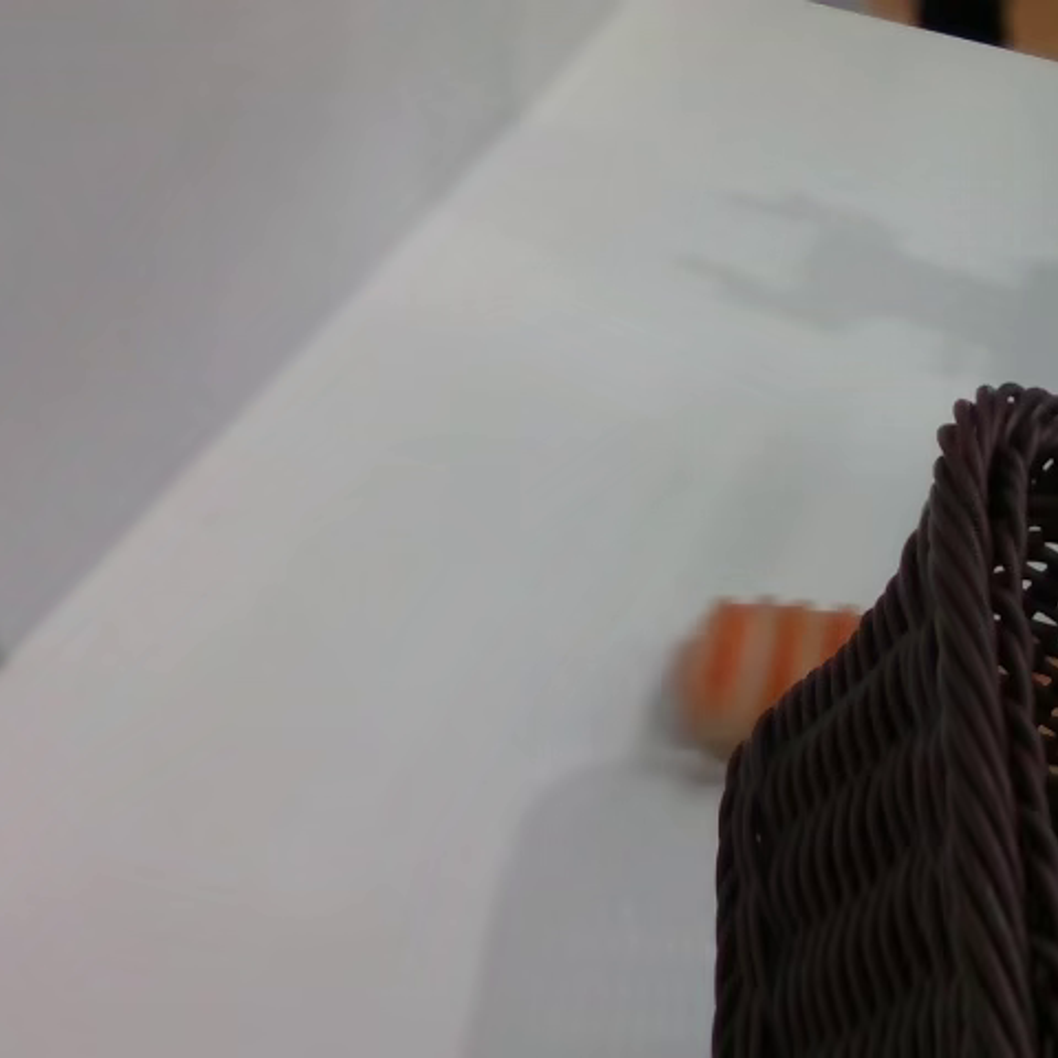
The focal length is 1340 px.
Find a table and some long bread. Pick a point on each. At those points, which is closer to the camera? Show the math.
Table: pixel (400, 554), depth: about 55.9 cm
Long bread: pixel (761, 664), depth: about 49.9 cm
Compare the depths: 49.9 < 55.9
Closer: long bread
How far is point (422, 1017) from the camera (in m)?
0.436
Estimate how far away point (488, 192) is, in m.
0.732
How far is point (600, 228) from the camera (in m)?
0.723
